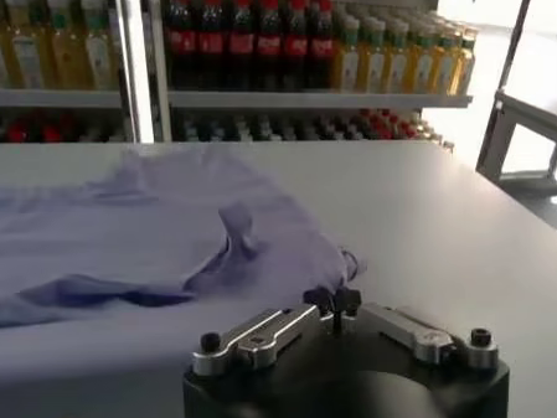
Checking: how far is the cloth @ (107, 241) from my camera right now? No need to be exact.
roughly 15 in
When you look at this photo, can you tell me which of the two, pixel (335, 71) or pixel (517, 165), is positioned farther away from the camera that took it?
pixel (517, 165)
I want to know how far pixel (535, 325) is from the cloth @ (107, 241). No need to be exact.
roughly 15 in
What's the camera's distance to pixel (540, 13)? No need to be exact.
roughly 68 in
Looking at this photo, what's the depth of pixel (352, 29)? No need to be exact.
roughly 41 in
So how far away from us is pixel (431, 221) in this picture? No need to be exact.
roughly 17 in
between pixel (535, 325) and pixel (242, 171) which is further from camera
pixel (242, 171)
